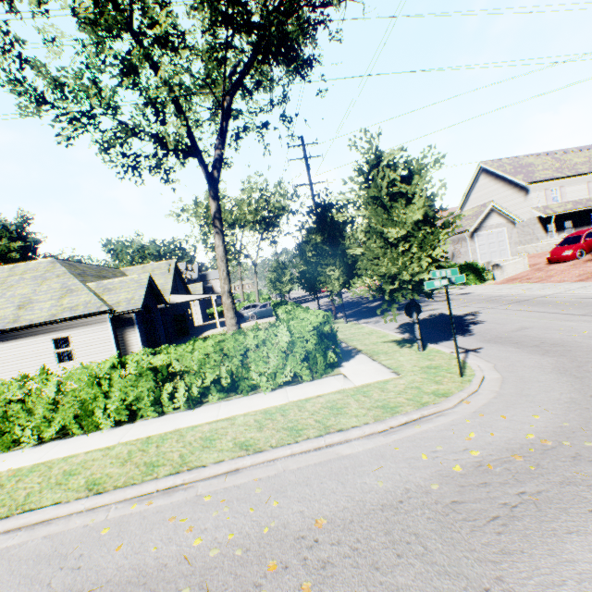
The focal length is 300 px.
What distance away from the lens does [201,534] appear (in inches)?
148

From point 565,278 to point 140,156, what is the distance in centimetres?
2434

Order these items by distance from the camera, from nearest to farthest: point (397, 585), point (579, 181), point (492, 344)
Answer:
1. point (397, 585)
2. point (492, 344)
3. point (579, 181)

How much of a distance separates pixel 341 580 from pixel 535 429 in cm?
367

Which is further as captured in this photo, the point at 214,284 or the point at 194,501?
the point at 214,284

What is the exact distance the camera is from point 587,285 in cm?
1495

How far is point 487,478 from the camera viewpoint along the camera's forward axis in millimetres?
3766

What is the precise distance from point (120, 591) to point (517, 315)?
1381 cm

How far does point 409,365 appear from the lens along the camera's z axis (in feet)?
26.6

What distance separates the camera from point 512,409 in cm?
518

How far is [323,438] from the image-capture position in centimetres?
524

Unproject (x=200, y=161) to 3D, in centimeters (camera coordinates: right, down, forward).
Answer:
(-452, -635, 1396)

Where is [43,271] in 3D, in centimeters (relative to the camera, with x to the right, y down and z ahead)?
(-1663, -161, 1945)

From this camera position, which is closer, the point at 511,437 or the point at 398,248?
the point at 511,437

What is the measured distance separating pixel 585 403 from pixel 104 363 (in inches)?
412

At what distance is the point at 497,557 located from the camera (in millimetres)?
2791

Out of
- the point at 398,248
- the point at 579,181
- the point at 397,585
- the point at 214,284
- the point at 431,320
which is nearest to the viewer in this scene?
the point at 397,585

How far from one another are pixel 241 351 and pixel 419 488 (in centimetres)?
540

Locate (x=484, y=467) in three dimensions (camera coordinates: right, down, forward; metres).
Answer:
(2.52, 2.30, 3.96)

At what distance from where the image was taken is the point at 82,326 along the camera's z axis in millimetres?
16234

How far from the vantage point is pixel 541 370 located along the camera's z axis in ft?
21.2

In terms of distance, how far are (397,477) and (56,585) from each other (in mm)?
4290

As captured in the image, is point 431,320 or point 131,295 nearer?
point 431,320
